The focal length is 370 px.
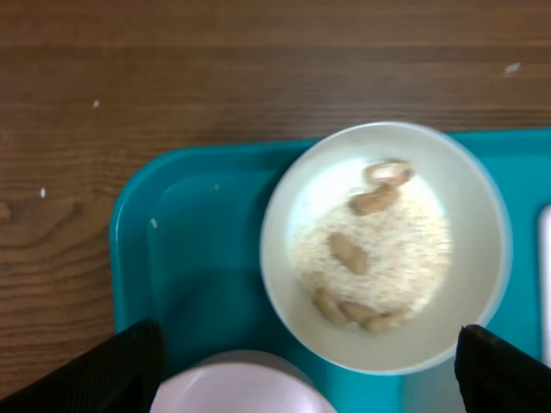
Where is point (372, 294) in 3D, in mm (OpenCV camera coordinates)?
(54, 49, 203)

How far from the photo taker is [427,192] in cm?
20.0

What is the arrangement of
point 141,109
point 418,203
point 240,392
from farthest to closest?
point 141,109 → point 418,203 → point 240,392

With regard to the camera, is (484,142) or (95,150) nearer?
(484,142)

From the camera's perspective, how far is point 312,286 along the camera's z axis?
0.208 m

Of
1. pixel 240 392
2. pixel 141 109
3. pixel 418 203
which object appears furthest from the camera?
pixel 141 109

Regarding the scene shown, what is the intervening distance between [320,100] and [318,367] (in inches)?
6.31

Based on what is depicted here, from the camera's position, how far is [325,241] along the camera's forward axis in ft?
0.682

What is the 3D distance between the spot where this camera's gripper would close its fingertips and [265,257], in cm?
9.2

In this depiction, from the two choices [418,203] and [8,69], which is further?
[8,69]

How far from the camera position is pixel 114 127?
0.224 m

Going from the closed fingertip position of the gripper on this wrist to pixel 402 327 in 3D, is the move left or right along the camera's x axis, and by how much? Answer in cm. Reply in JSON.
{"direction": "right", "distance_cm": 6.1}

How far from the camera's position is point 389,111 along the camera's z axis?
8.71 inches

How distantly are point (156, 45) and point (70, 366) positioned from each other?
0.650 ft

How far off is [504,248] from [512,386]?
0.126 meters

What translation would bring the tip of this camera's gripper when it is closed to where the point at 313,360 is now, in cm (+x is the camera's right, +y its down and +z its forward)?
(1.5, 5.8, 12.6)

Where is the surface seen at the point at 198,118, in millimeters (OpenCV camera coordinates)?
(-44, -51, 224)

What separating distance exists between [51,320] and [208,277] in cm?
9.3

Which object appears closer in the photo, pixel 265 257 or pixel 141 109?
pixel 265 257

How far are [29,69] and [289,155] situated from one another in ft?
0.512

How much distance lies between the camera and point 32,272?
8.89 inches

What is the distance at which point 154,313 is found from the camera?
221 mm

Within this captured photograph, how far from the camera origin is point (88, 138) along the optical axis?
0.737 feet

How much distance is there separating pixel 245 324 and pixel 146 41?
0.174 metres

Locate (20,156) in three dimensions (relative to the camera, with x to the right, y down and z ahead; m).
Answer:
(-0.144, -0.028, 0.225)

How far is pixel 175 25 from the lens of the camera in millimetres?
223

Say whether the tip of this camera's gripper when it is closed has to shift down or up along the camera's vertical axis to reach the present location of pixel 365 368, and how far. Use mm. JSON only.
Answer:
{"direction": "down", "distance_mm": 45}
